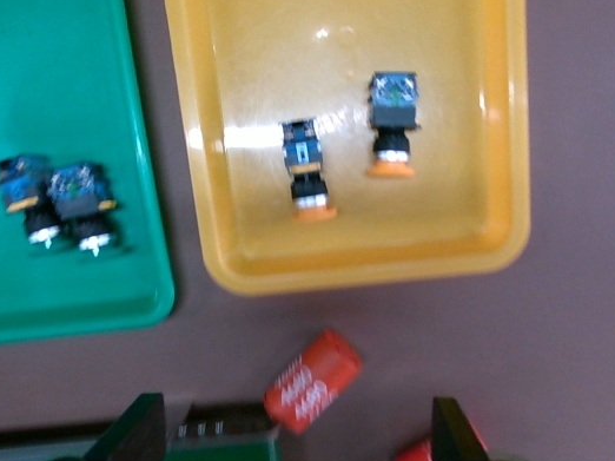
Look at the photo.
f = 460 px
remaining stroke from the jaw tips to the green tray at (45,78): 22.5 cm
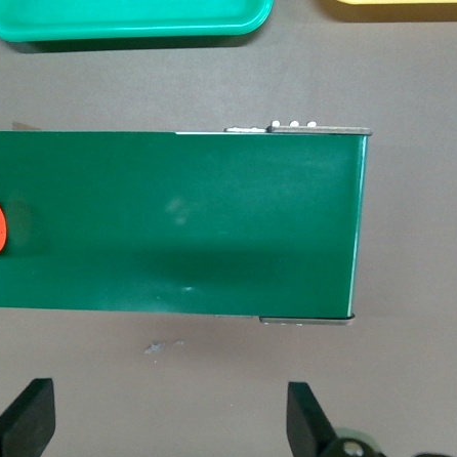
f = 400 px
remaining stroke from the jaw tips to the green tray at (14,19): 22.4 cm
